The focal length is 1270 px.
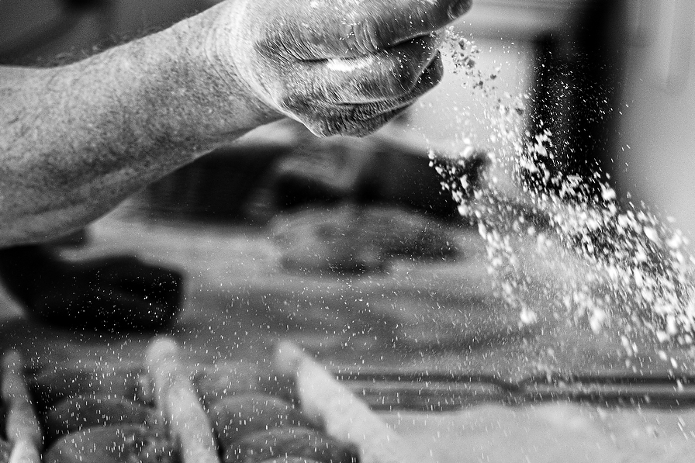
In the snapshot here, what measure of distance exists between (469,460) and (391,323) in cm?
67

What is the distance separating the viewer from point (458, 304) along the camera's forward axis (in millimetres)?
2073

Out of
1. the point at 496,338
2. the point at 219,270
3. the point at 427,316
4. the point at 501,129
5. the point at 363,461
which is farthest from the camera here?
the point at 219,270

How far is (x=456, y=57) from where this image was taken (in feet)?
3.44

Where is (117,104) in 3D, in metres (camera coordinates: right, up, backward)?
(-0.20, 0.11, -1.11)

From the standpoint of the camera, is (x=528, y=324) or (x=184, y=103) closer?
(x=184, y=103)

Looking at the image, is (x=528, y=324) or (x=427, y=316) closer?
(x=528, y=324)

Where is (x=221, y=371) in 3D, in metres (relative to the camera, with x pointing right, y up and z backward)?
(-0.16, -0.18, -1.64)

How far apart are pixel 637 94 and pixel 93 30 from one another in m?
1.98

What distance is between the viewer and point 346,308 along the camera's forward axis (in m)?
2.35

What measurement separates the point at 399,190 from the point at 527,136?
2.26 m

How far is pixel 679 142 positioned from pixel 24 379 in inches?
98.1

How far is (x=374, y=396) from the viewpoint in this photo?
66.9 inches

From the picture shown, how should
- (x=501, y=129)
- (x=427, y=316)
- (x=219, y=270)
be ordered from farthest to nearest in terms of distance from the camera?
(x=219, y=270) → (x=427, y=316) → (x=501, y=129)

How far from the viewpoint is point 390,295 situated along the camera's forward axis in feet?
7.77

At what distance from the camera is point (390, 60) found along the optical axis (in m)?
0.93

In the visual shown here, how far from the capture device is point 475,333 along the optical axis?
1895 millimetres

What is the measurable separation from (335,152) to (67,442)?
2.35 meters

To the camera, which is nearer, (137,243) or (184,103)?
(184,103)

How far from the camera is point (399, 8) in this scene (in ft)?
2.97

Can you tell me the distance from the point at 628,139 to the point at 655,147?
0.12m

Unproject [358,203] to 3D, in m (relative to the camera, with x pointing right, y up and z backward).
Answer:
(0.03, 0.07, -3.40)

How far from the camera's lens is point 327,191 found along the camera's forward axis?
136 inches
